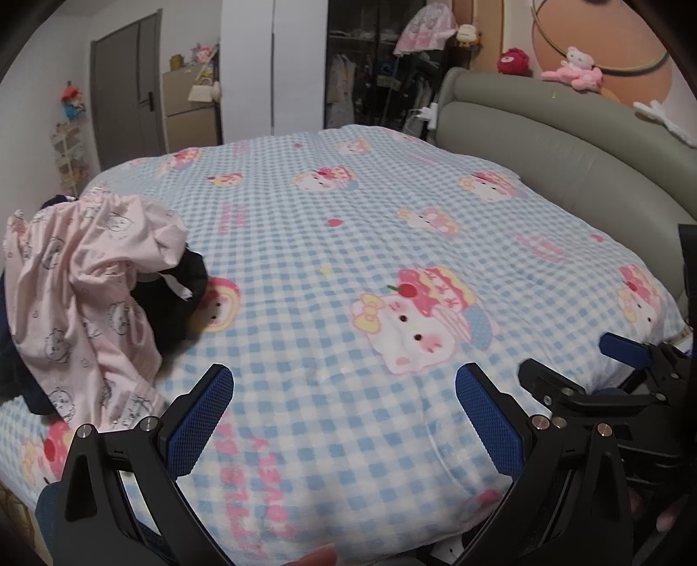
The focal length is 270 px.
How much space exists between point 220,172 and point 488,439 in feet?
3.201

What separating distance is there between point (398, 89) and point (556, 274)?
195.4 centimetres

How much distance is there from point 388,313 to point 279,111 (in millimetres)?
1870

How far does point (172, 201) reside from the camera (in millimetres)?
644

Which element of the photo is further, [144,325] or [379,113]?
[379,113]

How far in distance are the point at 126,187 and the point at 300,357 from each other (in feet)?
3.281

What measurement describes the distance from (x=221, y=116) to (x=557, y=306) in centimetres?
213.2

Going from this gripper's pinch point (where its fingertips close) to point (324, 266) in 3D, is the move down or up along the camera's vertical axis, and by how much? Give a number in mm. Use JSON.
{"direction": "up", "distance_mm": 73}

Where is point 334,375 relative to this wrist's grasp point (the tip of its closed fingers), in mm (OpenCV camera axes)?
(-8, 57, 152)

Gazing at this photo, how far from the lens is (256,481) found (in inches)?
7.58

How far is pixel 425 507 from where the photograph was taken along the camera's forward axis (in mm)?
178

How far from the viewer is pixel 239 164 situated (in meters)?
0.841

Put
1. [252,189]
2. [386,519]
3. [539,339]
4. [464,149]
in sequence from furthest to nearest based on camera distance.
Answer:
[464,149]
[252,189]
[539,339]
[386,519]

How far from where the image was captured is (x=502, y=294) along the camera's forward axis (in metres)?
0.409

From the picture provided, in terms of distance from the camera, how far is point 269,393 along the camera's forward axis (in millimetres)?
263

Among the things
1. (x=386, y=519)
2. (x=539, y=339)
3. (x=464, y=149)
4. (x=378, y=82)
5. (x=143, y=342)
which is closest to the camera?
(x=386, y=519)

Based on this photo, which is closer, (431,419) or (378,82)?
(431,419)

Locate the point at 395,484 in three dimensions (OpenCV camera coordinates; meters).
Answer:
(0.049, 0.179, 0.197)

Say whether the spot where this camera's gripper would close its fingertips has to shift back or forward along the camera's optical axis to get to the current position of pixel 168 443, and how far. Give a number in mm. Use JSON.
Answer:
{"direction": "back", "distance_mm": 74}

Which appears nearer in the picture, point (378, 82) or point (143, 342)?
point (143, 342)

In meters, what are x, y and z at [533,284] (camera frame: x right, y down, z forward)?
(0.356, -0.011, 0.410)

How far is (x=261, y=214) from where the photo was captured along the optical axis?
595 mm

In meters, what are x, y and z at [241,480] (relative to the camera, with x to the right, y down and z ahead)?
(-0.093, 0.177, 0.191)

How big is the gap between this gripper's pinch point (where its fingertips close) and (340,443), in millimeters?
143

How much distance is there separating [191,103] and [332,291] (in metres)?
2.036

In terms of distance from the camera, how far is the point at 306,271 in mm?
430

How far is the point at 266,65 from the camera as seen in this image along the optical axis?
1.320 m
